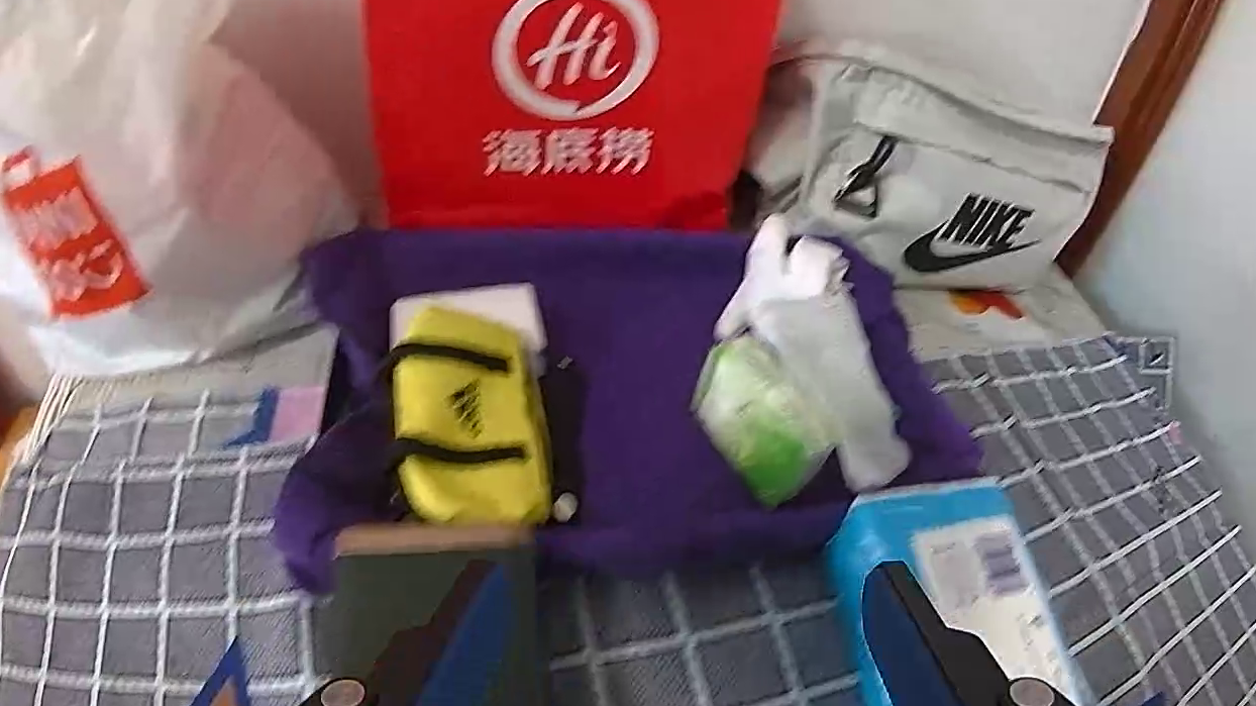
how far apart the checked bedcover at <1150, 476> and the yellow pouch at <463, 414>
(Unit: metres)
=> 0.497 metres
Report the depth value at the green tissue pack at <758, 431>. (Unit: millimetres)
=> 299 millimetres
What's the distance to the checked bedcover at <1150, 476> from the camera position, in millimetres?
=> 400 millimetres
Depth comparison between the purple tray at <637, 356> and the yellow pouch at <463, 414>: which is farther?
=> the purple tray
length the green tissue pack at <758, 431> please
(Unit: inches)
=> 3.3 inches
